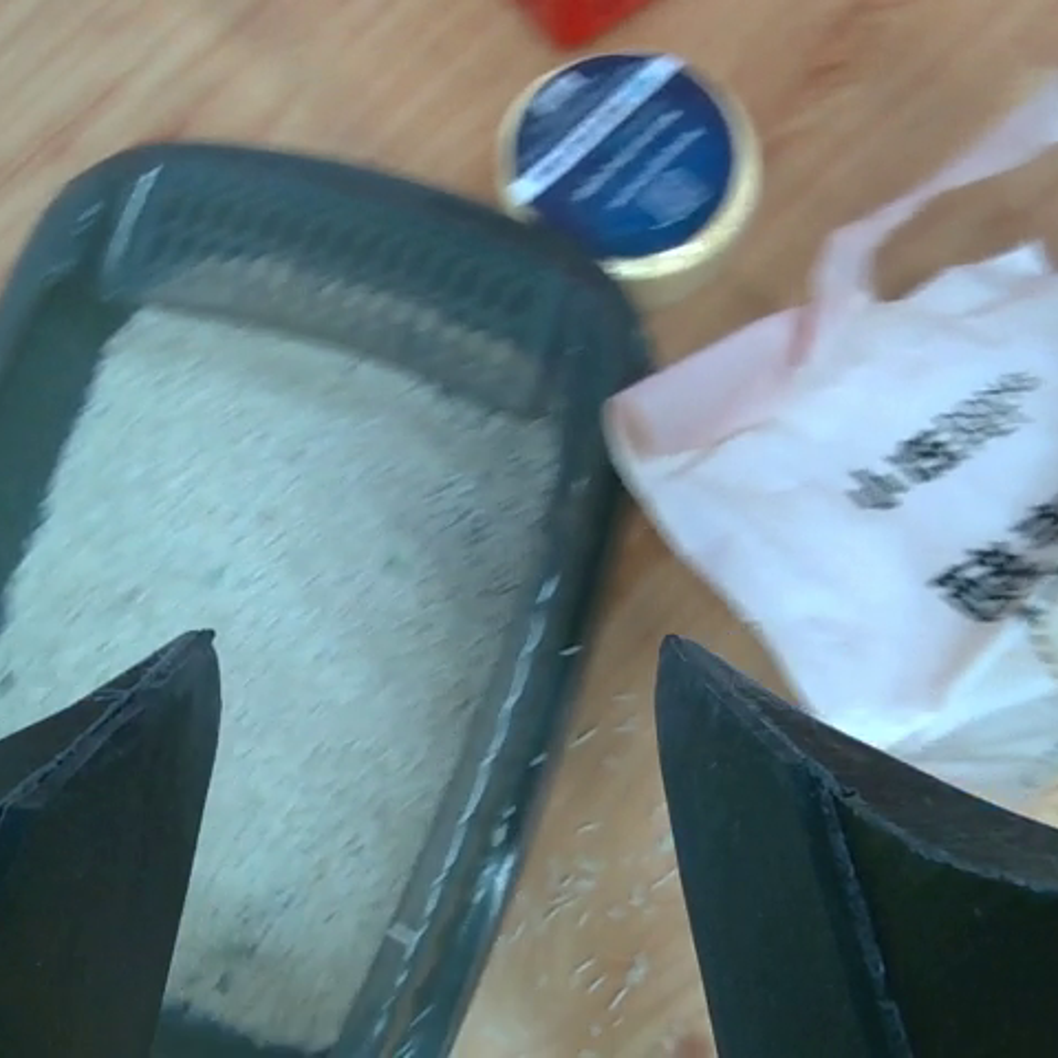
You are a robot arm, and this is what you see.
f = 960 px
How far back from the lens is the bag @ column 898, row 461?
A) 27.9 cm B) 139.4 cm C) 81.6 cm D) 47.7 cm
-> A)
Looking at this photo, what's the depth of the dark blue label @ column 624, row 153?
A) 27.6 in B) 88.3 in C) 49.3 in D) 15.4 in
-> D)
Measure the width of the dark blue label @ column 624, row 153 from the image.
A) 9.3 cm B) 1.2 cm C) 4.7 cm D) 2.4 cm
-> A)
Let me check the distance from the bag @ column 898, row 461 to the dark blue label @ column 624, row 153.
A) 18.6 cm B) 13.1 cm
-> A)
